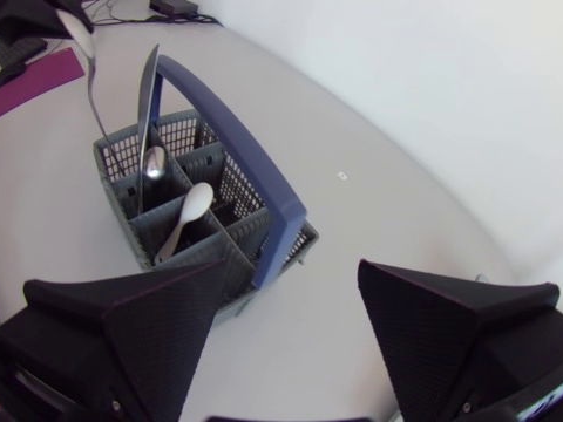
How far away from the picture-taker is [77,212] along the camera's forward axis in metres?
0.295

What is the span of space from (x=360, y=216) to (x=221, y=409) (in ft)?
1.235

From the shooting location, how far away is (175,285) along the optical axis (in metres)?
0.067

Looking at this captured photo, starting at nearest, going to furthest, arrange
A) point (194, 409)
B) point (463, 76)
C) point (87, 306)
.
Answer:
point (87, 306)
point (194, 409)
point (463, 76)

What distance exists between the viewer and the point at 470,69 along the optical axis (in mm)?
439

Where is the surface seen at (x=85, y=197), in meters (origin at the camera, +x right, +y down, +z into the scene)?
(-0.286, -0.015, 0.311)

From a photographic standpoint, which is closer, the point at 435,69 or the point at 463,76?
the point at 463,76

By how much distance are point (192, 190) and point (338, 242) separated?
255mm

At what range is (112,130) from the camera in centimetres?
39.1

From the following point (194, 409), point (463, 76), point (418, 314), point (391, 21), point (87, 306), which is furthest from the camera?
point (391, 21)

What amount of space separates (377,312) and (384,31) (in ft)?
2.278

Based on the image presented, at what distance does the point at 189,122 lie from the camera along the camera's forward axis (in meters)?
0.308

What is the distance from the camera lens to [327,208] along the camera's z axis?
44.6cm

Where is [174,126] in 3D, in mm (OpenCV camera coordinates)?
(-134, -104, 300)

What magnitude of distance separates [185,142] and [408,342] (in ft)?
1.052

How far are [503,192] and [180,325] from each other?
2.507 ft

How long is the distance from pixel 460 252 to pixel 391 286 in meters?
0.560

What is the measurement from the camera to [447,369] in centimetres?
4.6

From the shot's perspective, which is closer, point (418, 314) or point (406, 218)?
point (418, 314)

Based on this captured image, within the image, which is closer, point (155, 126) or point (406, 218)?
point (155, 126)

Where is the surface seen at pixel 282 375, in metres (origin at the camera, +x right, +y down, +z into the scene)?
(-0.002, 0.194, 0.271)

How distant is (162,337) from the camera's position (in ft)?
0.195

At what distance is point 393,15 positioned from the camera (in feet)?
1.593
